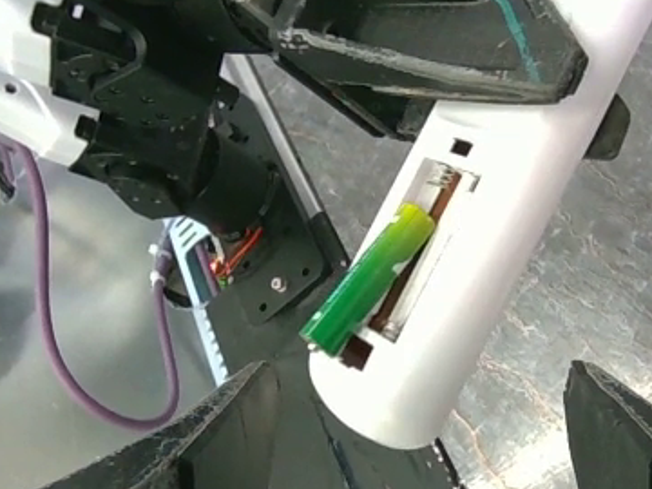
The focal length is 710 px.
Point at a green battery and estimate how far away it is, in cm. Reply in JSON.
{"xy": [373, 270], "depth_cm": 17.0}
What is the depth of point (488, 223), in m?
0.167
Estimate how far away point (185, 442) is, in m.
0.099
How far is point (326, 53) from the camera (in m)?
0.183
